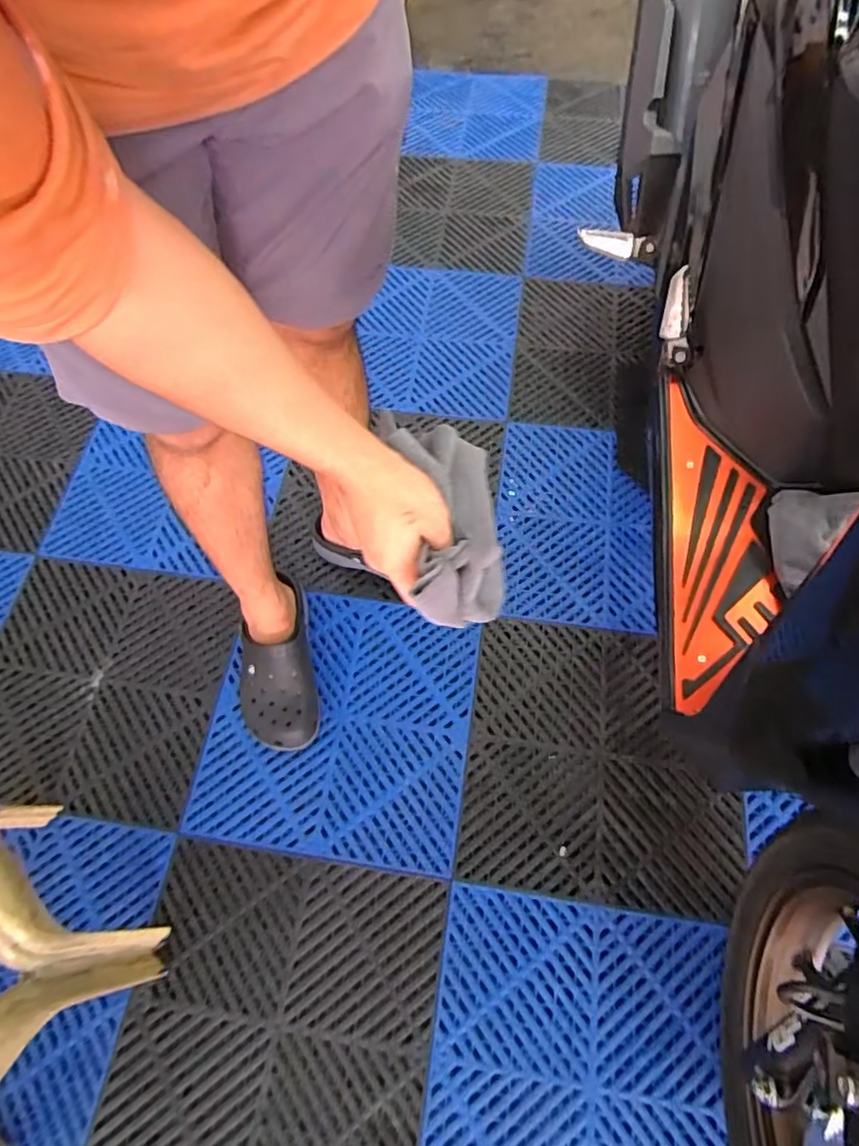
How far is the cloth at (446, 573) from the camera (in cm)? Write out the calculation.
Edge pixels: (431, 428), (470, 625)
Real span ~ 16.9 cm
Apparent span = sqrt((470 - 431)**2 + (625 - 428)**2) = 201 px
Focal length ~ 610 px
Distance = focal length * real span / apparent span = 610 * 16.9 / 201 = 51.3 cm
